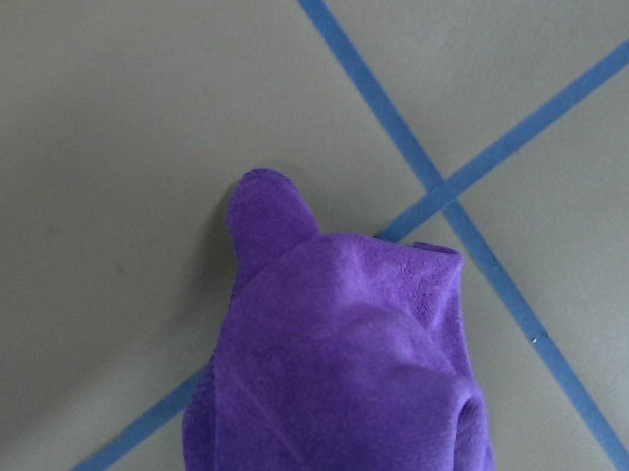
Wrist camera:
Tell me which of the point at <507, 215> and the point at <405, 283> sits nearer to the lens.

point at <405, 283>

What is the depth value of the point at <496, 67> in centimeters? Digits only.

26

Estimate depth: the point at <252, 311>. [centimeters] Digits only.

18

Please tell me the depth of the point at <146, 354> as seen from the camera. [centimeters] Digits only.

24

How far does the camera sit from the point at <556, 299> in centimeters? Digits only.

27

